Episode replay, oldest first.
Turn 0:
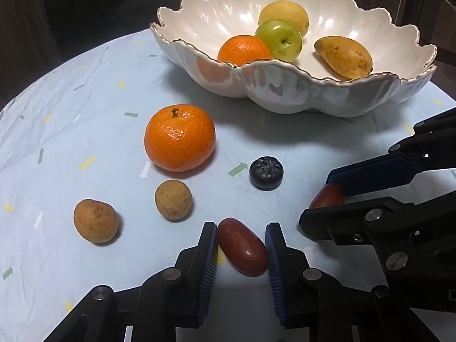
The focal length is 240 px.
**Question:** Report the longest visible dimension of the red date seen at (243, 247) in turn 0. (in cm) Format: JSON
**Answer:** {"estimate_cm": 3.3}

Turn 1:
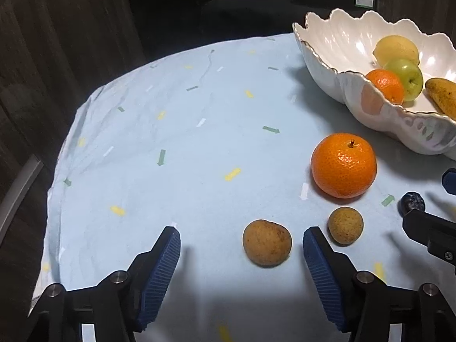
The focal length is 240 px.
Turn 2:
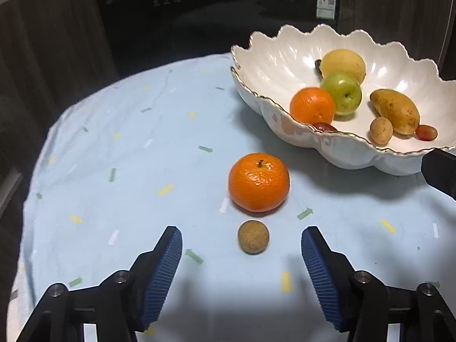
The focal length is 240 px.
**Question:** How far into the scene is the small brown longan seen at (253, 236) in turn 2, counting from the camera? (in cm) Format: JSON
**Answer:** {"estimate_cm": 15.2}

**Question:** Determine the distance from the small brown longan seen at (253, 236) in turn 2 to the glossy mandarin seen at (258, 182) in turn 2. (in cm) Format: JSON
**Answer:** {"estimate_cm": 3.8}

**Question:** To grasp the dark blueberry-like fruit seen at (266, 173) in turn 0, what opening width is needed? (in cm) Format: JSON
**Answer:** {"estimate_cm": 2.1}

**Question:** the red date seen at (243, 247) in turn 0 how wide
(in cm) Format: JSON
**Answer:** {"estimate_cm": 1.9}

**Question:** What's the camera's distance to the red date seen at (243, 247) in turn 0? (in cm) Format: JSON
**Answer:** {"estimate_cm": 10.8}

